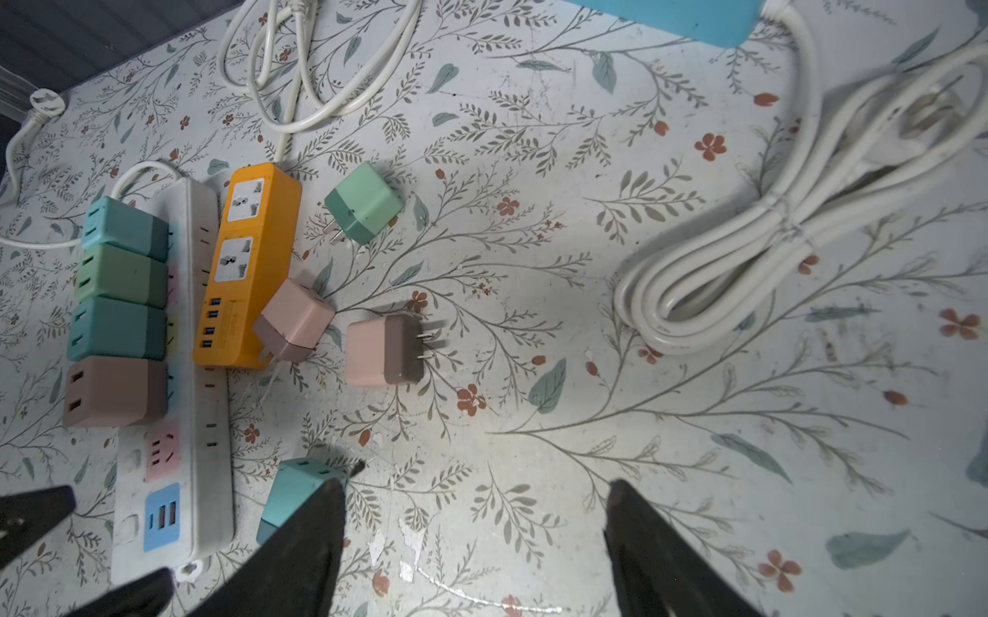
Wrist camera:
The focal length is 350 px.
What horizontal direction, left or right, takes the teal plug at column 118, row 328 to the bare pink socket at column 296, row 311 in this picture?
right
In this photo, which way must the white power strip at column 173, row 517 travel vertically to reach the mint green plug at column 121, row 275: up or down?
up
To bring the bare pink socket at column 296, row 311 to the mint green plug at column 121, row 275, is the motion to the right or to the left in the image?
left
